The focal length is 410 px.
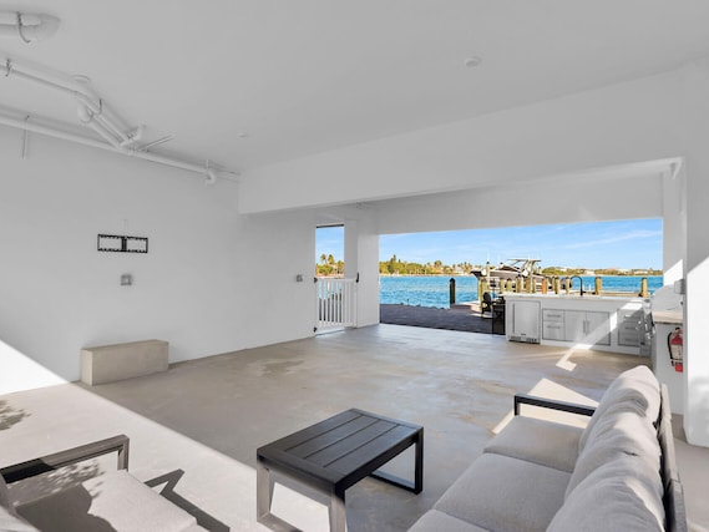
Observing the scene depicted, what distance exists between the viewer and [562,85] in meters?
3.53

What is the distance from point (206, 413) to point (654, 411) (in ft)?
11.2

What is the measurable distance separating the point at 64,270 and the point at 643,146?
6.04 metres

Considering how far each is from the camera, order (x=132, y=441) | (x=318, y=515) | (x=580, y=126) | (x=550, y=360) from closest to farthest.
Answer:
(x=318, y=515) < (x=132, y=441) < (x=580, y=126) < (x=550, y=360)

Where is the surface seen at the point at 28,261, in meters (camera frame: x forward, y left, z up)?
(4.47, 3.57, 0.05)

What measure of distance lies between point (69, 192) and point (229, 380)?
2910mm

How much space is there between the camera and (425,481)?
8.34 ft

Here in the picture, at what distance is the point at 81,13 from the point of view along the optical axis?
8.45ft

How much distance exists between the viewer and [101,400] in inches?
162

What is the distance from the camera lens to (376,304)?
984cm

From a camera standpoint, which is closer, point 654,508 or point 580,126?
point 654,508

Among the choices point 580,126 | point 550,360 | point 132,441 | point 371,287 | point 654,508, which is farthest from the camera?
point 371,287

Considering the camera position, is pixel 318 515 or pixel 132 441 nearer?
pixel 318 515

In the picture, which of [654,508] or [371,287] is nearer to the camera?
[654,508]

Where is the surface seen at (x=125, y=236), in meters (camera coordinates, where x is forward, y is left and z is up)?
(5.32, 2.98, 0.39)

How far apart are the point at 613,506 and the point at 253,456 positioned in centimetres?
254

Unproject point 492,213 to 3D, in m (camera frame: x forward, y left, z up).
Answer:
(8.17, -2.78, 1.05)

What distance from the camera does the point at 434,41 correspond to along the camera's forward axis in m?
2.88

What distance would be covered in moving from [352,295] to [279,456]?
283 inches

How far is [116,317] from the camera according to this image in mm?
5214

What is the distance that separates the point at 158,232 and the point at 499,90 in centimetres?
464

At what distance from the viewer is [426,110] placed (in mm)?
4075

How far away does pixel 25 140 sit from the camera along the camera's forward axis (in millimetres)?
4435
